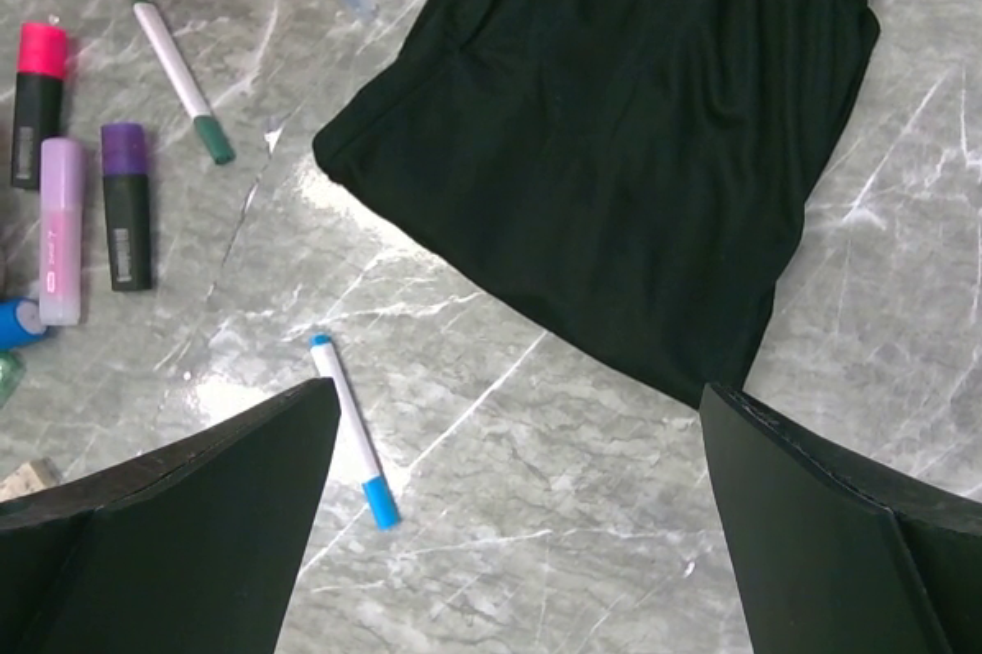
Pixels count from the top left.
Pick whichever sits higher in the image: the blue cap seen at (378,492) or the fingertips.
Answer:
The fingertips are higher in the image.
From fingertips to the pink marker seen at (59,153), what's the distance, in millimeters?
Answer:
I estimate 406 mm.
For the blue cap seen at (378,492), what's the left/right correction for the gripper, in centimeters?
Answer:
Probably 9.0 cm left.
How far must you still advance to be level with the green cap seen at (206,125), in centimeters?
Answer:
26.8 cm forward.
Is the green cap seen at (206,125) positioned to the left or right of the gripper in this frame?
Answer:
Pretty sure it's left.
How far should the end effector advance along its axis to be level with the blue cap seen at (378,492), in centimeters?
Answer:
Close to 8.3 cm.
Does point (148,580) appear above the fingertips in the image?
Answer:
No.
